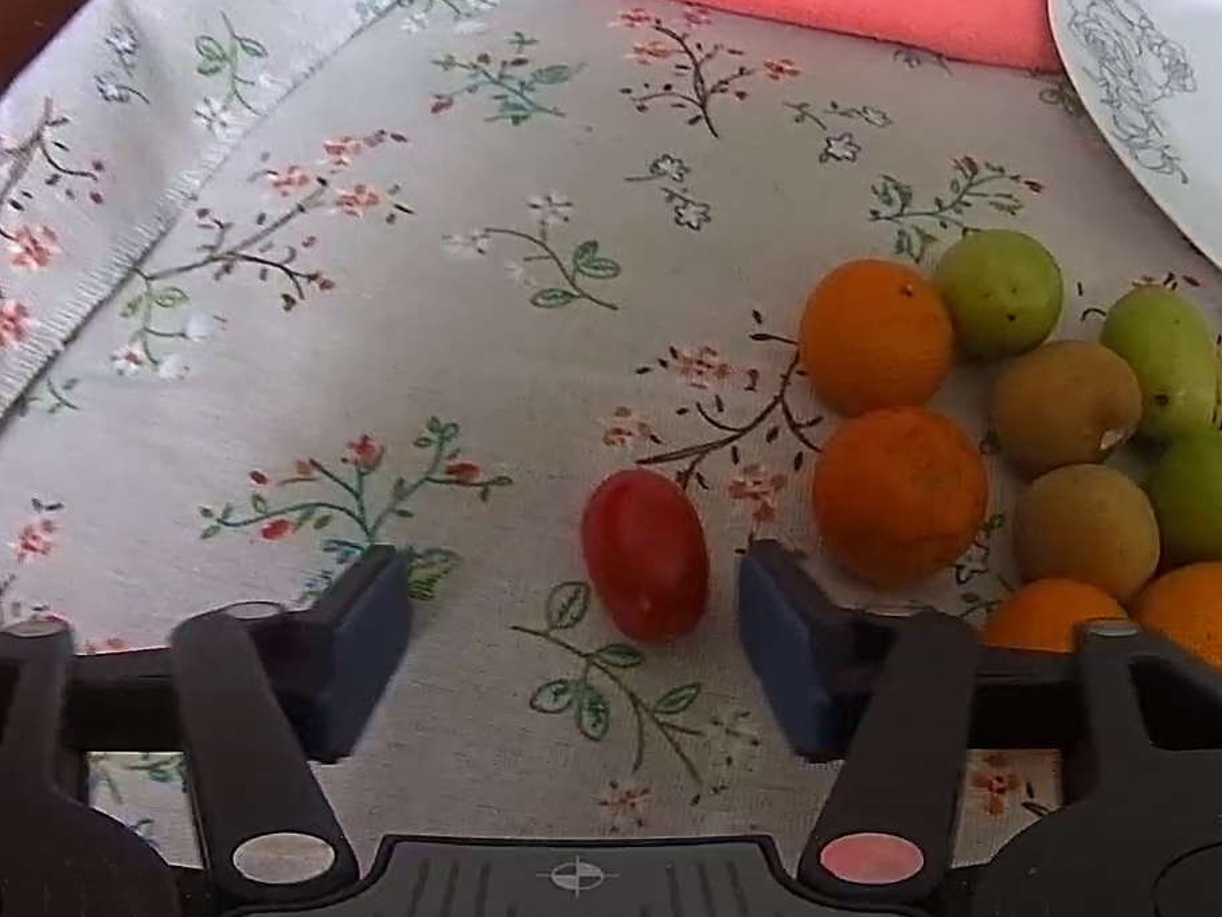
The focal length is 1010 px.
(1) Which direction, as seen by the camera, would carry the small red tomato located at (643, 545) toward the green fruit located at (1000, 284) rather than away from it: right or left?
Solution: right
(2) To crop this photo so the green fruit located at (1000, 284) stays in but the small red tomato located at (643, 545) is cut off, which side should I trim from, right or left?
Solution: left
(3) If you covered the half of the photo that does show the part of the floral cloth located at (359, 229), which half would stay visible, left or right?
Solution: right
